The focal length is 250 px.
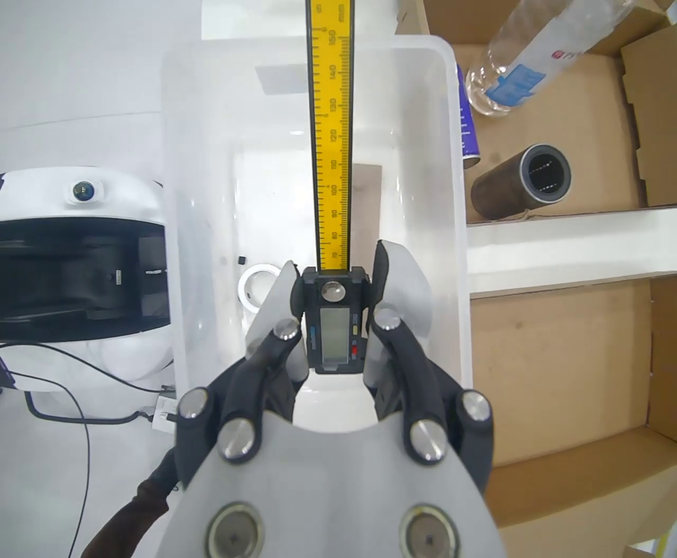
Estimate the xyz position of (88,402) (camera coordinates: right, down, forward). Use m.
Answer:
(-0.957, 0.518, 0.891)

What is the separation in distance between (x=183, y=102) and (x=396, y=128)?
0.629 feet

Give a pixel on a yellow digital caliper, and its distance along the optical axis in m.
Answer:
[330, 132], 0.094 m

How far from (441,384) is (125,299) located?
2.907ft

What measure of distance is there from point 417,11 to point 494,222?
20.6 centimetres

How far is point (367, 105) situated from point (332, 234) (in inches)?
7.51

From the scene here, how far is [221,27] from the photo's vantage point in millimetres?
248

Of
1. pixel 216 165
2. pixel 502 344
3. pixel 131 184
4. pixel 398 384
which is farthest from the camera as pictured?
pixel 131 184

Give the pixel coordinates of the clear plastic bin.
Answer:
[447, 222]

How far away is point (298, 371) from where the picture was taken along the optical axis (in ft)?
0.292

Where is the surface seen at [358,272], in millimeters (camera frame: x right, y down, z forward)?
(10, 2, 117)

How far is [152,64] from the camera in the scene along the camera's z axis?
0.900 meters

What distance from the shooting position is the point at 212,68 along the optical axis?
173mm

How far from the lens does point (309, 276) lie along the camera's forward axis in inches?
4.54

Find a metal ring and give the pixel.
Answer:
(253, 286)

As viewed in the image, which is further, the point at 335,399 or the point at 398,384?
the point at 335,399

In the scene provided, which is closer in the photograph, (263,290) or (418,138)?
(418,138)

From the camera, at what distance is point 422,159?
21.5 cm

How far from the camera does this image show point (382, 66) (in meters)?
0.182

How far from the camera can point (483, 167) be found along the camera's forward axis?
266 millimetres
